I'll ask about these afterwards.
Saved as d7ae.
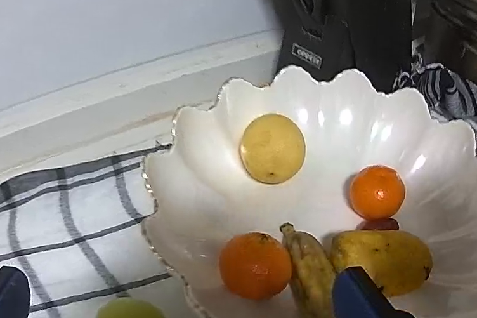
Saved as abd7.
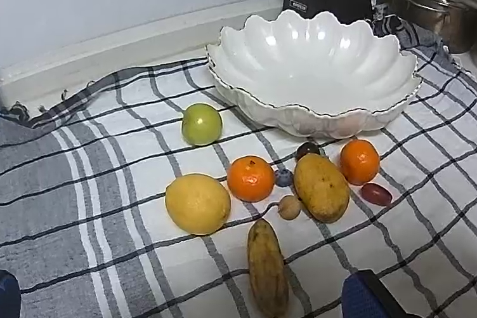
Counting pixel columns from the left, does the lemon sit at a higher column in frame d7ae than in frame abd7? yes
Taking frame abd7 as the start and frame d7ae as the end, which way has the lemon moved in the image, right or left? right
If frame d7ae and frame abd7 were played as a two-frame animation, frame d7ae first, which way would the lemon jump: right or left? left
